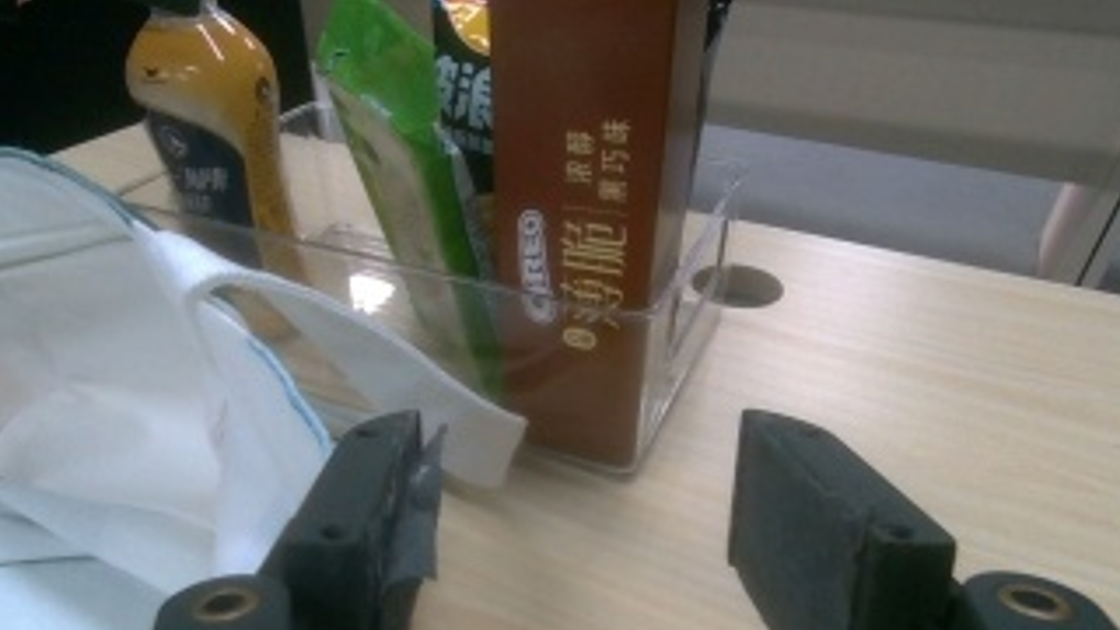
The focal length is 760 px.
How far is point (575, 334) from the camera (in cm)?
26.5
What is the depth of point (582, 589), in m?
0.262
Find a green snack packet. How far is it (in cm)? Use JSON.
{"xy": [372, 57], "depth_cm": 26.5}
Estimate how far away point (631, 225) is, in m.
0.236
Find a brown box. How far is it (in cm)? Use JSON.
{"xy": [596, 57], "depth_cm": 21.0}
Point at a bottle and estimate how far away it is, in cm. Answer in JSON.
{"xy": [197, 64], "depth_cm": 30.0}
